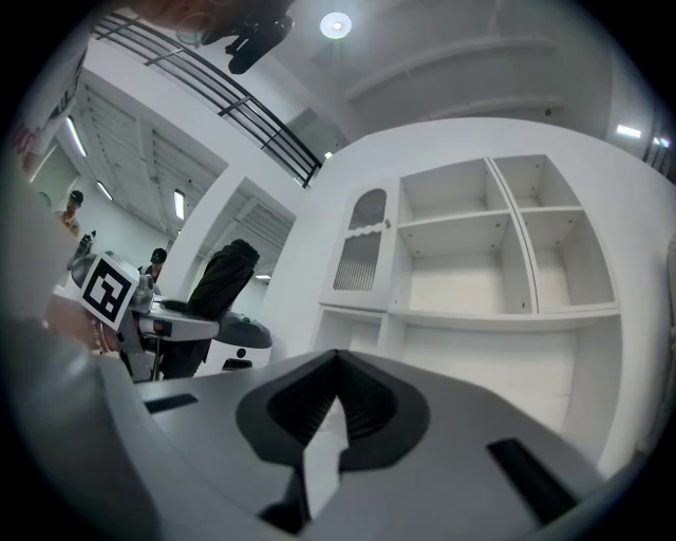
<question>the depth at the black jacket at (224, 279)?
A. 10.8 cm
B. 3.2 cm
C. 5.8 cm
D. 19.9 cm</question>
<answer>D.</answer>
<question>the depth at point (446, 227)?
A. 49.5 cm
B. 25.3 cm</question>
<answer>A.</answer>
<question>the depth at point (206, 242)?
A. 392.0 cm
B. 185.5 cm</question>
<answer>A.</answer>
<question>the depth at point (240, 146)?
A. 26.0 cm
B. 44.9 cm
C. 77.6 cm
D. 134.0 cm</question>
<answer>D.</answer>
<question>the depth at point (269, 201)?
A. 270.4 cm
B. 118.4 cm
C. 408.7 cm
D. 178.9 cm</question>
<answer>D.</answer>
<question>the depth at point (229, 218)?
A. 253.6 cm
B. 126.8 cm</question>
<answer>A.</answer>
